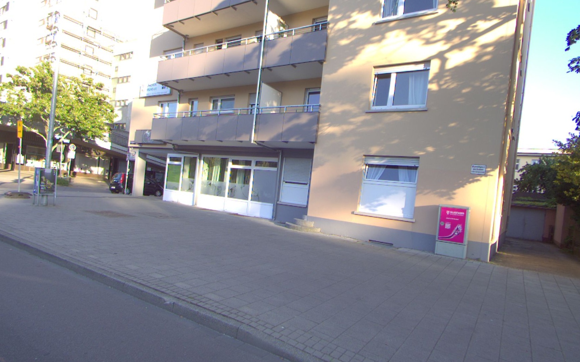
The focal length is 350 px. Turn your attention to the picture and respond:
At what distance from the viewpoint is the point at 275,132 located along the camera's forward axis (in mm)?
13048

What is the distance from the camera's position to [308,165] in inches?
554

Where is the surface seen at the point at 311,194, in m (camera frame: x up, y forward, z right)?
(-0.55, 13.81, 0.83)

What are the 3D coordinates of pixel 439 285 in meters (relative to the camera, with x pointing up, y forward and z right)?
(-1.86, 6.26, 2.74)

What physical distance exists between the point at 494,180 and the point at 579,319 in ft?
15.1

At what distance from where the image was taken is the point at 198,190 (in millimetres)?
17764

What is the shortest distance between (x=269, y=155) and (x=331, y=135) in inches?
164

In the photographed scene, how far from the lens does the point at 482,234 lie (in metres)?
9.14

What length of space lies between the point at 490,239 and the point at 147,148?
1811 centimetres

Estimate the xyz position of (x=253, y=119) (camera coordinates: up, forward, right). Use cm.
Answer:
(231, 1378, -144)

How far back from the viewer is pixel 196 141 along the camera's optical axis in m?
16.1

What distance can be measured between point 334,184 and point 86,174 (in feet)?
151

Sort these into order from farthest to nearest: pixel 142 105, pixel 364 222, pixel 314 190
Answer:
pixel 142 105
pixel 314 190
pixel 364 222

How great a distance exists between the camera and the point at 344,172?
453 inches

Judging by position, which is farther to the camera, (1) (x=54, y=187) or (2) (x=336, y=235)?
(1) (x=54, y=187)

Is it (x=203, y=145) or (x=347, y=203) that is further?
(x=203, y=145)

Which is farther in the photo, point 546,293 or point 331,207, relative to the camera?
point 331,207

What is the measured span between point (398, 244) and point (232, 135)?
25.5 feet

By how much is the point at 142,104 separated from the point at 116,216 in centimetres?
1151

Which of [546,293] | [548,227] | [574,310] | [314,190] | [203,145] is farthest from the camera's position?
[548,227]

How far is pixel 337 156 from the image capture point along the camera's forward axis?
461 inches

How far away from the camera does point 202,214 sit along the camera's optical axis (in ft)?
46.7

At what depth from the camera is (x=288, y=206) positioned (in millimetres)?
14338
